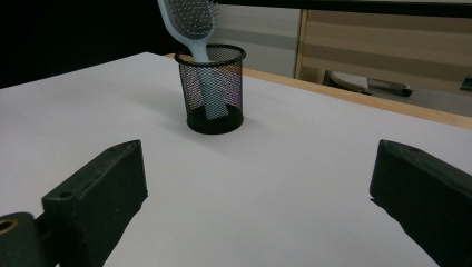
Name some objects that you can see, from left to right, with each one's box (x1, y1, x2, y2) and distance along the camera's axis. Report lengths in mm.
light blue hairbrush: [157, 0, 228, 120], 310 mm
black mesh pen holder: [175, 44, 246, 135], 294 mm

